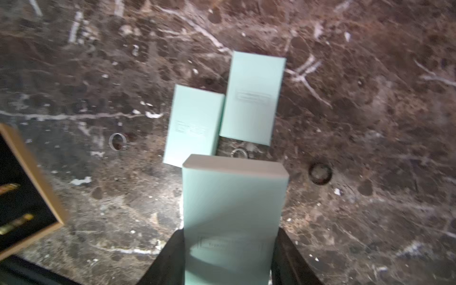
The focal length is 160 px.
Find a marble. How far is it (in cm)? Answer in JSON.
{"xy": [95, 59], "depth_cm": 20.5}
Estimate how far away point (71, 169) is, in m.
0.219
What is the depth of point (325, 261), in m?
0.188
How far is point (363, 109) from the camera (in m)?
0.174
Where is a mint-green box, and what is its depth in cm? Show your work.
Pixel: (197, 107)
Edges: (169, 124), (218, 132)
Span in the image = sqrt((218 - 169)^2 + (132 - 124)^2) = 50 px
True span: about 5.3 cm
Distance = focal length * true span / span in the image = 160 * 5.3 / 50 = 17.0 cm
